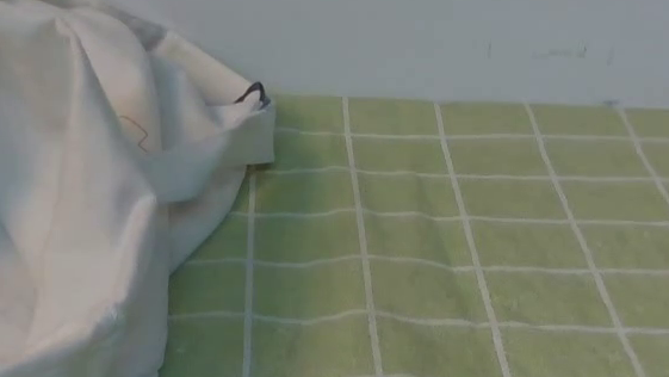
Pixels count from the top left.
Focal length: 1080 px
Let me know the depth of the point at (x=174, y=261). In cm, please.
40.5 cm
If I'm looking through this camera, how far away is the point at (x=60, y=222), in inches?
13.7 in
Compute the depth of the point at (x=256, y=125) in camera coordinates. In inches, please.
17.8 in
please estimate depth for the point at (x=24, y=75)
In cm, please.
36.8 cm
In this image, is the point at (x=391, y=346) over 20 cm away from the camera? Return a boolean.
true
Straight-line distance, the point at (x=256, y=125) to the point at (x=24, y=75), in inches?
4.4 in
